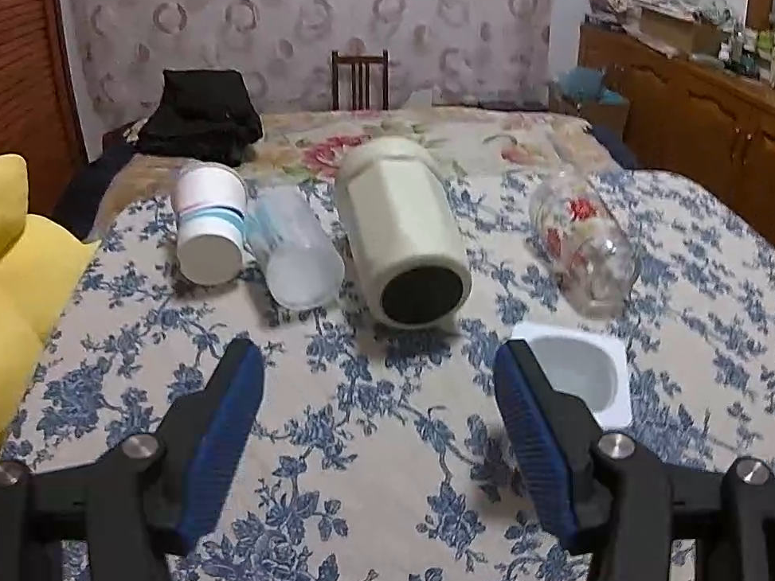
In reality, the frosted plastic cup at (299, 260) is 2.0 in wide.
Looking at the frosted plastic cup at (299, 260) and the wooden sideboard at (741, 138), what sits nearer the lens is the frosted plastic cup.
